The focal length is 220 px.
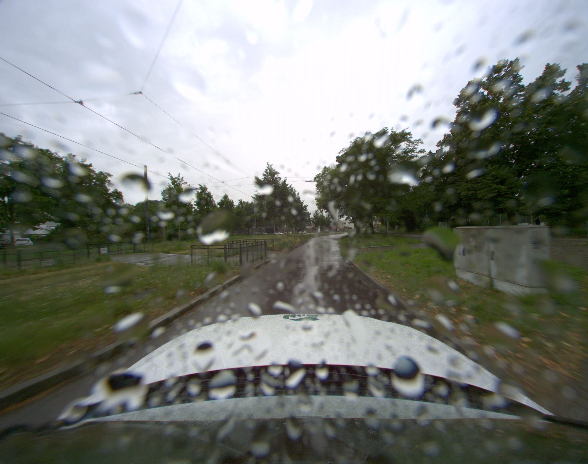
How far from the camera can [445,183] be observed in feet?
73.2

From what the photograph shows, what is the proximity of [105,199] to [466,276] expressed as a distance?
111 feet

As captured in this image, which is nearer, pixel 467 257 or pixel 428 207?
pixel 467 257

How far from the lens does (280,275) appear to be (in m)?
7.66

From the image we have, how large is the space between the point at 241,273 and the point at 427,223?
32.7m

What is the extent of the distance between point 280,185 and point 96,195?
1997 centimetres

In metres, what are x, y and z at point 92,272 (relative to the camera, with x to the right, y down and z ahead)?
(-7.93, 1.61, 8.50)

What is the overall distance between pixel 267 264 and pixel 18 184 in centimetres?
2288

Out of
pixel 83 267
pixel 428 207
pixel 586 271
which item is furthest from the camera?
pixel 428 207

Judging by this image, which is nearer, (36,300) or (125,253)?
(36,300)

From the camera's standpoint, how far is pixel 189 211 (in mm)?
22017

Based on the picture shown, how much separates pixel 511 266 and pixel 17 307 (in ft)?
30.2

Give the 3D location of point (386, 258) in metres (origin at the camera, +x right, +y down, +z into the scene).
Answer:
(3.81, 1.17, 9.52)

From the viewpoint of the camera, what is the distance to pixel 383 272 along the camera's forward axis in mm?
7327

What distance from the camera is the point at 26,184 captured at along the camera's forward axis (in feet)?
58.9

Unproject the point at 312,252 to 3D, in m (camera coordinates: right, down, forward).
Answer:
(0.98, 1.53, 15.51)

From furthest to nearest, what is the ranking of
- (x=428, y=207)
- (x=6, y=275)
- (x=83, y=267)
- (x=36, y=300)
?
(x=428, y=207)
(x=83, y=267)
(x=6, y=275)
(x=36, y=300)

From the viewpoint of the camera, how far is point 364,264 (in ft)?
29.5

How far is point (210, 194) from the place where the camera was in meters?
27.5

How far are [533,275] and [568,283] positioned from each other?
19.7 inches

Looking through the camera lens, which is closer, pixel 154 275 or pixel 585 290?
pixel 585 290

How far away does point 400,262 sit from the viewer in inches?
315

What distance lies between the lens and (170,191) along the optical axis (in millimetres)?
21198
